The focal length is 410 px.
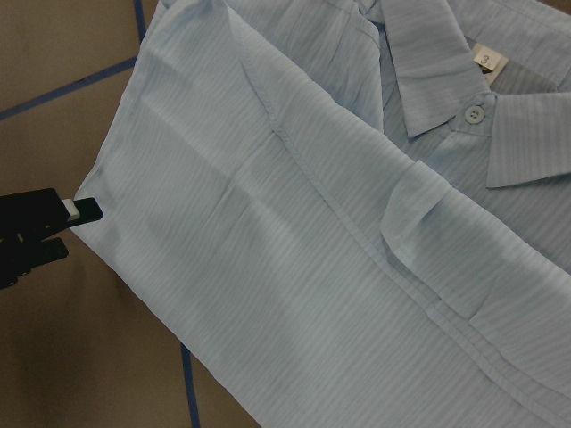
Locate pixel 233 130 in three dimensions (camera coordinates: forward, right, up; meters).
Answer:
(0.367, -0.047, 0.073)

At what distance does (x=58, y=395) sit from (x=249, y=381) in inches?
9.78

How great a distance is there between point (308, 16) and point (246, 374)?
12.25 inches

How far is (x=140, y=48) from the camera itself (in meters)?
0.398

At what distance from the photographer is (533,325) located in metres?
0.271

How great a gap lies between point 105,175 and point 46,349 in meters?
0.216

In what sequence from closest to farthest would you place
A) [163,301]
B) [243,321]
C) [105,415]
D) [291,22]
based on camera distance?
[291,22], [243,321], [163,301], [105,415]

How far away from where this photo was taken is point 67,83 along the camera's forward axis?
44.9 cm

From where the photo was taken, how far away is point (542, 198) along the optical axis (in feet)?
0.919

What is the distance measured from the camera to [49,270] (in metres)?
0.464

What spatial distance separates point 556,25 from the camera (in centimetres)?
27.3

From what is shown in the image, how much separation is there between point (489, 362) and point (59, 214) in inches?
13.39

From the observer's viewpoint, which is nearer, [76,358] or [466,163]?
[466,163]

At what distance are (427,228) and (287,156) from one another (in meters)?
0.127

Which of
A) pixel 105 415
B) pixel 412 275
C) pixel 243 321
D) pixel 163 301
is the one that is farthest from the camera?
pixel 105 415

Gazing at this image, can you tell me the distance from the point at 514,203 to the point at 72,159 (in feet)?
1.398

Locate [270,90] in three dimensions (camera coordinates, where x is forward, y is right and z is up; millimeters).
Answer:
(353, -14, 105)

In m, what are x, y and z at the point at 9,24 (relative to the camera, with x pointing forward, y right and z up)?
(0.488, -0.330, 0.224)

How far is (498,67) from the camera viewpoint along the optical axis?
0.943ft

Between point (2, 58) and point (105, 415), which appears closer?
point (105, 415)

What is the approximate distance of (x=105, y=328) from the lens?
43.1 centimetres

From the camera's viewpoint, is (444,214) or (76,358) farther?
(76,358)

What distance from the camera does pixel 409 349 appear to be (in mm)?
313
